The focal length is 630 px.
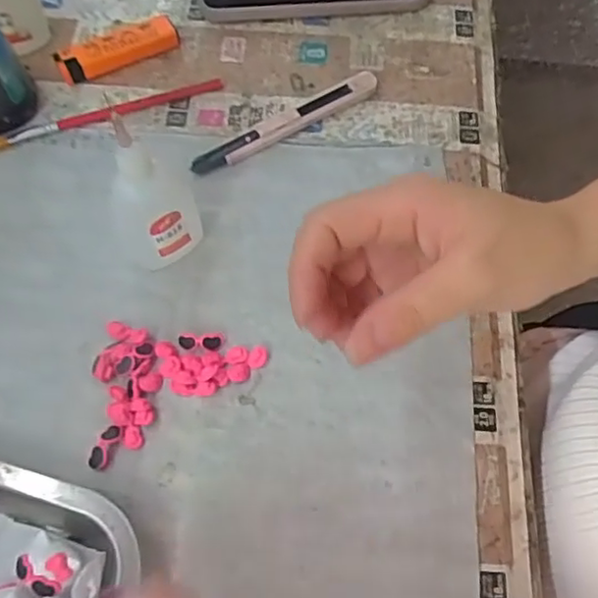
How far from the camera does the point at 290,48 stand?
44.5cm

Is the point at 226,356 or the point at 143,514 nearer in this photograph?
the point at 143,514

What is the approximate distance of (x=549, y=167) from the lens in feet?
4.325

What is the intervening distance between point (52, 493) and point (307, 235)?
0.573 feet

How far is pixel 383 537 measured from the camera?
298mm

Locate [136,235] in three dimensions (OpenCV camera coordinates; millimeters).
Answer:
(-94, -37, 380)

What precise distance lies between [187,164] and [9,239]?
0.111 m

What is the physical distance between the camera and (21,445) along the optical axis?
0.326 metres

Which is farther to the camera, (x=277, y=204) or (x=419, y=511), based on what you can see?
(x=277, y=204)

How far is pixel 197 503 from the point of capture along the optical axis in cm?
30.9

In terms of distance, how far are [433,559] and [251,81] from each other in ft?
1.050

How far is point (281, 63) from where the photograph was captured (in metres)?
0.440

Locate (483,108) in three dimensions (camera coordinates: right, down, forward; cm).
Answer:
(12.5, -12.9, 42.7)

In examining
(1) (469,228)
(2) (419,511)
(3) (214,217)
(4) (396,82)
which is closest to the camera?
(1) (469,228)

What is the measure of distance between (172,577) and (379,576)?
9.7 centimetres

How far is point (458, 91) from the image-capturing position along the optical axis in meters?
0.427

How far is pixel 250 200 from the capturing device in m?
0.392

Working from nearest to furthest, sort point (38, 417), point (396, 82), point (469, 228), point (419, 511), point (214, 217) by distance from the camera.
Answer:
point (469, 228) → point (419, 511) → point (38, 417) → point (214, 217) → point (396, 82)

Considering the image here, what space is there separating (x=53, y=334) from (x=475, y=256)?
0.240m

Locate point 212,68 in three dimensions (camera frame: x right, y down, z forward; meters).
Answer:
(-0.057, -0.154, 0.437)

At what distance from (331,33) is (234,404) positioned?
0.899ft

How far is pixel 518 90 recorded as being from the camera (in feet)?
4.286

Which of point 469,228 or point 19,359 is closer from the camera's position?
point 469,228
